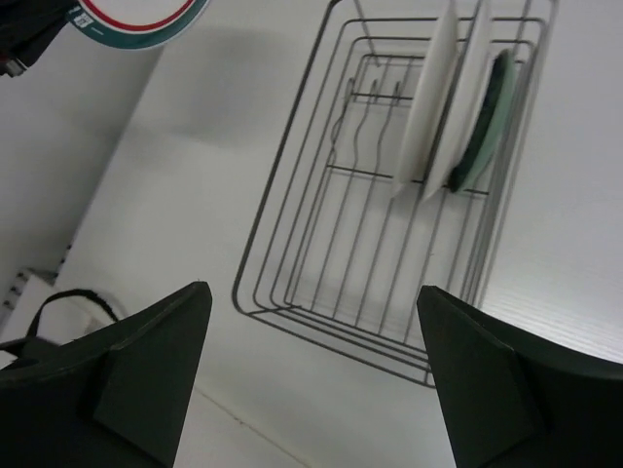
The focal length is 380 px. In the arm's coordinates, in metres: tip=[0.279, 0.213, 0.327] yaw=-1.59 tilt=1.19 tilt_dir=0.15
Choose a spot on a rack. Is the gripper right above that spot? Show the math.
Rack: pixel (341, 255)
Spot straight below the gripper: (423, 334)
Offset right in the image ≈ -0.096 m
Offset up in the image ≈ 0.102 m
Image right, in the arm's axes = (cos(yaw), sin(yaw)) = (cos(-1.59), sin(-1.59)) = (-0.019, -1.000)
Image up, in the arm's axes = (-sin(yaw), cos(yaw)) = (1.000, -0.019)
Move = offset right × image right + offset up × image up = -0.096 × (-0.019, -1.000) + 0.102 × (1.000, -0.019) = (0.104, 0.094) m
New position = tip + move = (0.279, 0.213) + (0.104, 0.094) = (0.383, 0.307) m
Distance to move = √(0.104² + 0.094²) = 0.140 m
Lined up (within 0.02 m)? 0.140 ≥ 0.02, so no
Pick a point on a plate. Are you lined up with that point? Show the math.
Plate: pixel (438, 72)
Spot straight below the gripper: (423, 334)
Offset right in the image ≈ 0.054 m
Offset up in the image ≈ 0.203 m
Image right, in the arm's axes = (cos(yaw), sin(yaw)) = (cos(-1.59), sin(-1.59)) = (-0.019, -1.000)
Image up, in the arm's axes = (-sin(yaw), cos(yaw)) = (1.000, -0.019)
Move = offset right × image right + offset up × image up = 0.054 × (-0.019, -1.000) + 0.203 × (1.000, -0.019) = (0.202, -0.058) m
New position = tip + move = (0.279, 0.213) + (0.202, -0.058) = (0.481, 0.155) m
Distance to move = √(0.202² + (-0.058)²) = 0.210 m
Lined up (within 0.02 m)? 0.210 ≥ 0.02, so no
